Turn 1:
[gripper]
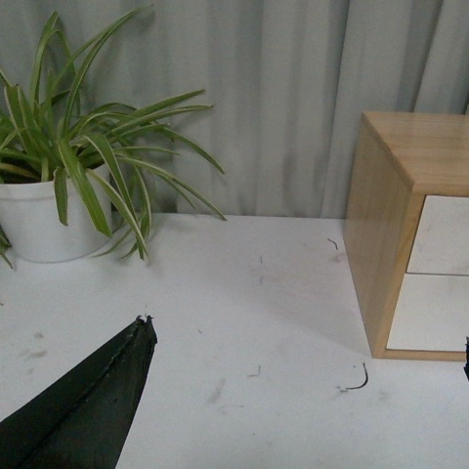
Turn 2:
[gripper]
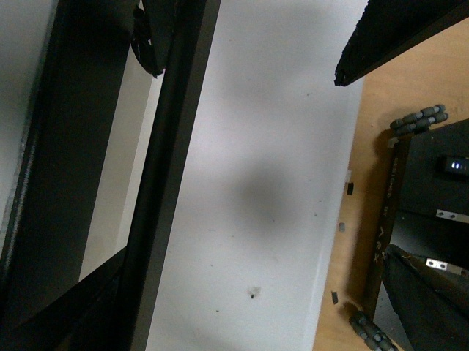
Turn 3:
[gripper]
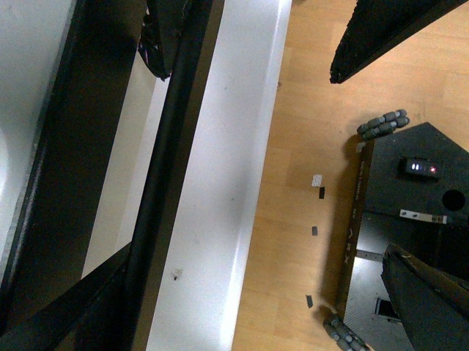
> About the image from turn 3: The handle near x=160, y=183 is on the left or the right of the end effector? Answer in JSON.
{"answer": "left"}
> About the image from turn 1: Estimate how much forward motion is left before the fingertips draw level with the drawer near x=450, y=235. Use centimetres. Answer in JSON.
{"answer_cm": 22.1}
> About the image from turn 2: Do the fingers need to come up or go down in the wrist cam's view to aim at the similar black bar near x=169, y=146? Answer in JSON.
{"answer": "up"}
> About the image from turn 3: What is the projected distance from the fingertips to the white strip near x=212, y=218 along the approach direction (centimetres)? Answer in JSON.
{"answer_cm": 11.9}
